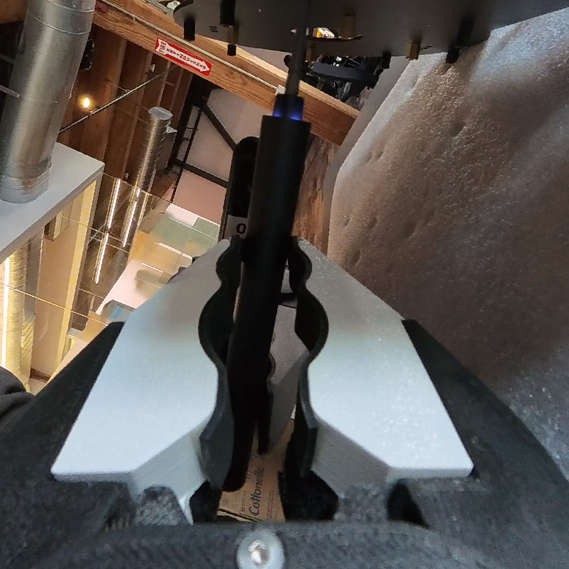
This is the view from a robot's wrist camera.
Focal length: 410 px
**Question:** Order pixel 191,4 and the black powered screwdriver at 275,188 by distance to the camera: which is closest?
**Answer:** the black powered screwdriver at 275,188

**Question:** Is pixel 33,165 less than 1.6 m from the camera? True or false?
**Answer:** false

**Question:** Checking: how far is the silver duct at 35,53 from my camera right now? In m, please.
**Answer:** 2.439 m

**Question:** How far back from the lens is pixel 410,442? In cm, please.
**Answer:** 7.0 cm

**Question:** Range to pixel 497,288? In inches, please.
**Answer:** 4.9 in

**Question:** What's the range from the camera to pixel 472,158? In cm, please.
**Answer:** 16.9 cm

